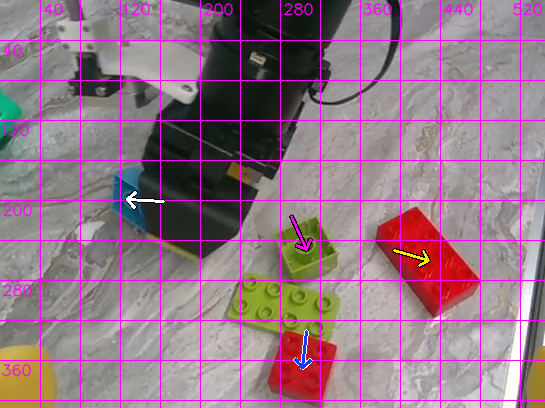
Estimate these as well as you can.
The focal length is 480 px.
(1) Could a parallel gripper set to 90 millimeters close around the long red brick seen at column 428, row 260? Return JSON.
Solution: {"estimate": true}
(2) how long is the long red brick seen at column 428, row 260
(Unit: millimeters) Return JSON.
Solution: {"estimate_mm": 66}
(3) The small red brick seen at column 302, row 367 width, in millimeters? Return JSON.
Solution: {"estimate_mm": 33}
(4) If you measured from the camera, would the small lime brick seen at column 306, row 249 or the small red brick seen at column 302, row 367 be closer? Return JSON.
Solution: {"estimate": "small red brick"}
